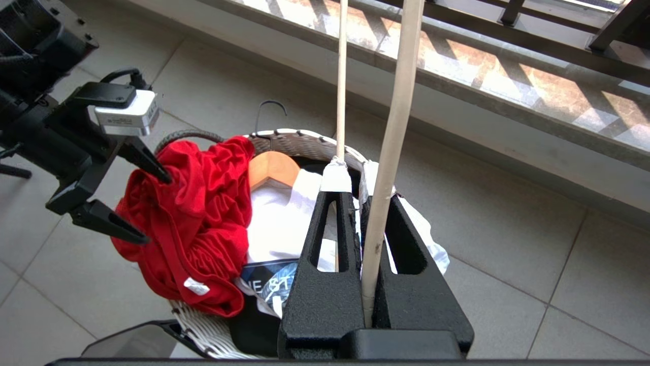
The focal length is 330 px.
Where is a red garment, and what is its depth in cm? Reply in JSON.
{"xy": [193, 212], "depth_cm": 39.0}
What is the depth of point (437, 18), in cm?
53.9
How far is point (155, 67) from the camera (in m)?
1.00
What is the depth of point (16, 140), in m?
0.27
